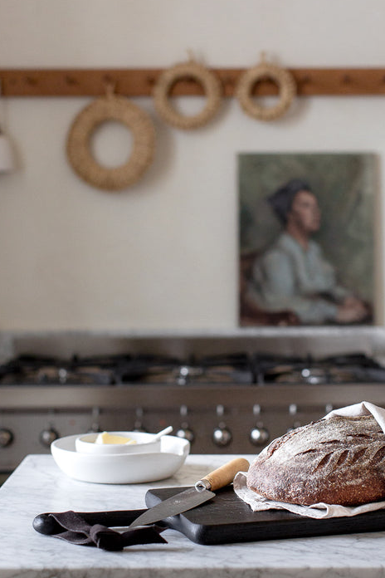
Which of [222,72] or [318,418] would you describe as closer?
[318,418]

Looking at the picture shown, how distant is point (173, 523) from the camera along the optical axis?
45.5 inches

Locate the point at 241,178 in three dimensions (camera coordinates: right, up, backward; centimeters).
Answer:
(19, 42, -320)

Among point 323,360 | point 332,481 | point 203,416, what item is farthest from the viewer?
point 323,360

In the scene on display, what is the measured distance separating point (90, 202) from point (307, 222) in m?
0.83

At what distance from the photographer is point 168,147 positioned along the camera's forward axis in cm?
323

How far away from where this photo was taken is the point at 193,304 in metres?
3.24

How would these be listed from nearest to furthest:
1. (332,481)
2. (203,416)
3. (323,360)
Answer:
(332,481)
(203,416)
(323,360)

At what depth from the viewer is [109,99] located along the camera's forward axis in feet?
10.4

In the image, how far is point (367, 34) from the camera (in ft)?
10.5

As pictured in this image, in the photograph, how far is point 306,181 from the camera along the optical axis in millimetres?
3202

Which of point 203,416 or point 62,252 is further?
point 62,252

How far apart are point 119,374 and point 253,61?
1.36 meters

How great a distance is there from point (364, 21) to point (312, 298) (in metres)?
1.08

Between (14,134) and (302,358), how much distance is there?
139 centimetres

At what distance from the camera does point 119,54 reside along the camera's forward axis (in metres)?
3.23

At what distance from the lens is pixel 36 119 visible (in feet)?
10.7

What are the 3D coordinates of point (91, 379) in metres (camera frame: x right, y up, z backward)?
(-0.31, -0.28, -2.62)

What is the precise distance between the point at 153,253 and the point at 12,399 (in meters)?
0.95

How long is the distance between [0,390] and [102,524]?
142cm

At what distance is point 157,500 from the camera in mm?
1240

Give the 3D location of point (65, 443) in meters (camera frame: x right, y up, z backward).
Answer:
(-0.22, -0.27, -1.48)
